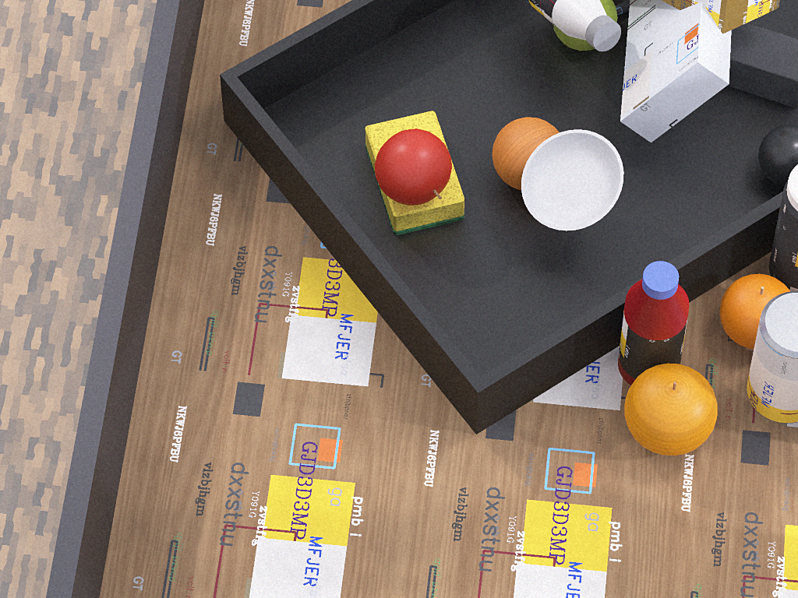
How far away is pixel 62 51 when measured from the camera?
11.717 feet

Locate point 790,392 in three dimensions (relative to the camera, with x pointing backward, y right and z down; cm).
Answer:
(-258.1, 33.3, 7.9)

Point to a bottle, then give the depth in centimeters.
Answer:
[653,321], 255.6 centimeters

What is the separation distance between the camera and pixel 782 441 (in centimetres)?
262.4

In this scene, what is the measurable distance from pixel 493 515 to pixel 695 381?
20.7cm

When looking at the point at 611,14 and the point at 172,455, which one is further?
the point at 611,14

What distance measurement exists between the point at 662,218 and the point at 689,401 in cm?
23.6

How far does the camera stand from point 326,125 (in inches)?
109.84

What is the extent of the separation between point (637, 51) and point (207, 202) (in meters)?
0.415

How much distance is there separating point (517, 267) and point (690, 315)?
0.523 feet

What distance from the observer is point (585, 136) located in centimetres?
268.8

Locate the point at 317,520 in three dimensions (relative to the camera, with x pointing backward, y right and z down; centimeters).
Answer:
(-258.6, -6.9, 18.9)

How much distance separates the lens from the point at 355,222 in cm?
273.6

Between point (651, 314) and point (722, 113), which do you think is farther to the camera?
point (722, 113)

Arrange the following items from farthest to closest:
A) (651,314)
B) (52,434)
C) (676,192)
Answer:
(52,434) → (676,192) → (651,314)

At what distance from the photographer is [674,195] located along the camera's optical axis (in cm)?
275.0

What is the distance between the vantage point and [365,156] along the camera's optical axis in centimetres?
277.3

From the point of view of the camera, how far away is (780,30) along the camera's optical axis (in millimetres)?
2844
